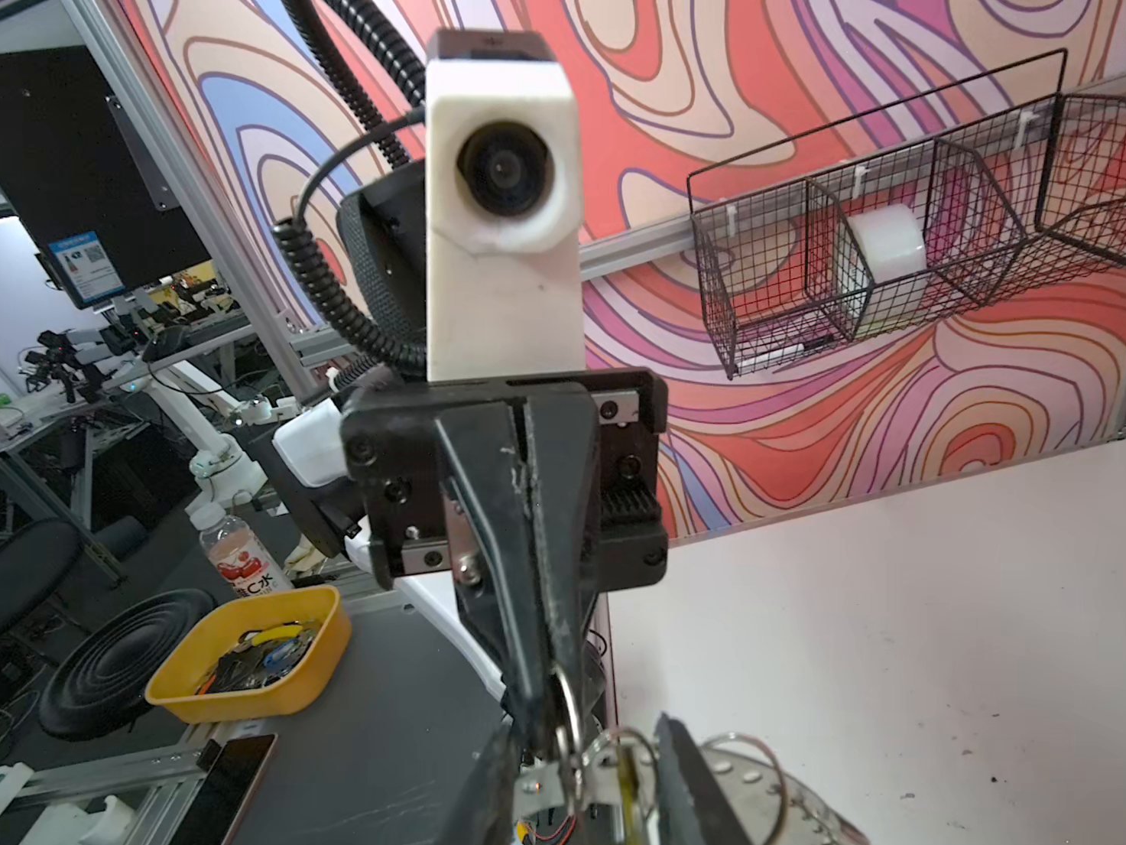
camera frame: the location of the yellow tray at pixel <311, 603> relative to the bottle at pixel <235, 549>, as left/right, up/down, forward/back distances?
Right 126 mm, then down 70 mm, then back 24 mm.
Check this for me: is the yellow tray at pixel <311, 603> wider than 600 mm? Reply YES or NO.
NO.
